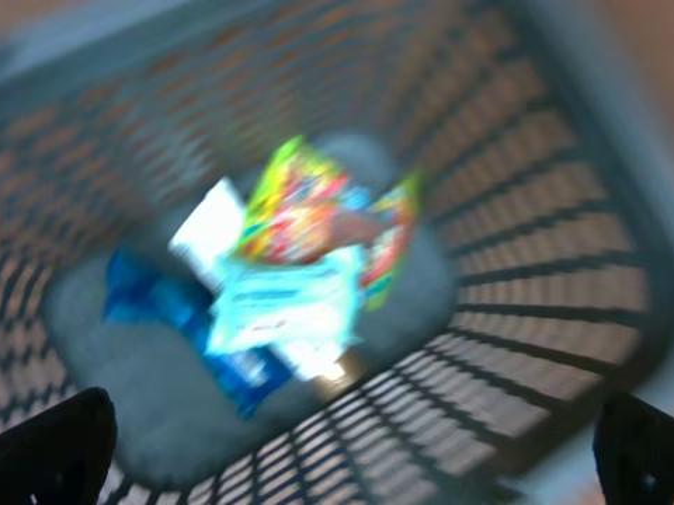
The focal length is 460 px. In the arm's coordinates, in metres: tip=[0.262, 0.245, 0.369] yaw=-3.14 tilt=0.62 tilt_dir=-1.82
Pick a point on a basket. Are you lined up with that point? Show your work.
Basket: at (73, 132)
Spot straight below the gripper: (284, 341)
Error right in the image ≈ -0.127 m
Error up in the image ≈ 0.121 m
Image right, in the arm's axes = (cos(yaw), sin(yaw)) = (cos(-3.14), sin(-3.14)) = (-1.000, -0.002)
Image up, in the arm's axes = (-sin(yaw), cos(yaw)) = (0.002, -1.000)
Move = error right · image right + error up · image up = -0.127 · (-1.000, -0.002) + 0.121 · (0.002, -1.000) = (0.127, -0.121) m
Target = tip + move = (0.262, 0.245) + (0.127, -0.121) = (0.389, 0.124) m
Length of the move = √(0.127² + (-0.121)²) = 0.175 m
Lined up (within 0.02 m)? 0.175 ≥ 0.02, so no
